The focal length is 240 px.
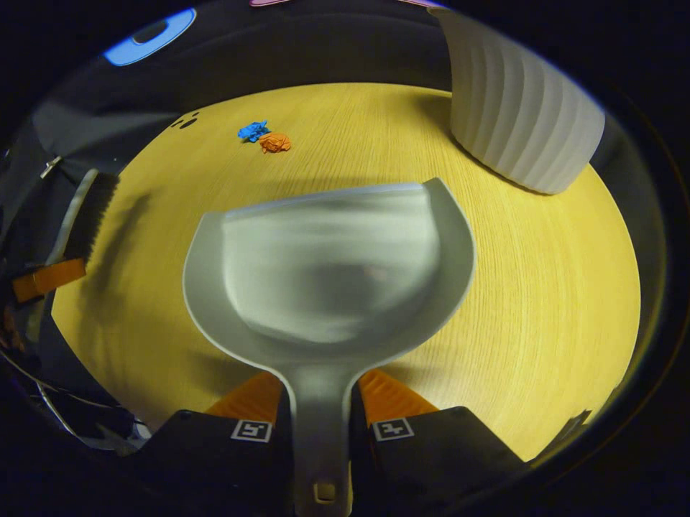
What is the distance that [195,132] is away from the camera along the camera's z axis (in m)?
0.316

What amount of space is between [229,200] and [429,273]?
199 millimetres

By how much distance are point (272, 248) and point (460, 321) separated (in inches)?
5.86

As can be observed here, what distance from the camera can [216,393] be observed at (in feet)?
0.403

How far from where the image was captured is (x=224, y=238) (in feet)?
0.573

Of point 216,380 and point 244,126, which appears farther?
point 244,126

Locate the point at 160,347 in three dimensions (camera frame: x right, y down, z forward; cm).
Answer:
(-16.0, 9.0, 13.9)

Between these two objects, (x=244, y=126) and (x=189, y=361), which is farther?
(x=244, y=126)

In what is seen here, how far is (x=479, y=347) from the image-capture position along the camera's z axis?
0.414 feet

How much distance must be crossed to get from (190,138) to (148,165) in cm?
10.6

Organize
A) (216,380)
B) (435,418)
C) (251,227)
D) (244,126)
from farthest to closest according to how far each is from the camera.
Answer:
(244,126) → (251,227) → (216,380) → (435,418)

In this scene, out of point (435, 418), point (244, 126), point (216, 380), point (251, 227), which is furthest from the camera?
point (244, 126)

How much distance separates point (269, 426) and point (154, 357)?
0.538 ft

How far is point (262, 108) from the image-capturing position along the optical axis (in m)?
0.317

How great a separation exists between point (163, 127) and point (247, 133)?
500mm

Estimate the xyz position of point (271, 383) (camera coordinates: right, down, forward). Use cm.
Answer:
(-3.8, 7.6, 10.2)

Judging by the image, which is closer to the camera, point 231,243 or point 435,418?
point 435,418

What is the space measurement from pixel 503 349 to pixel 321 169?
0.777ft

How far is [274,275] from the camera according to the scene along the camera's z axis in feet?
0.529

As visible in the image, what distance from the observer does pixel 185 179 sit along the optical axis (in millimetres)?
238

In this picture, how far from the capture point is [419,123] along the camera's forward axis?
24.9 cm

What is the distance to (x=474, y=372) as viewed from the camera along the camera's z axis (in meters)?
0.118

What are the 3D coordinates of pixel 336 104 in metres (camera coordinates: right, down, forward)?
(-0.004, -0.280, 0.291)
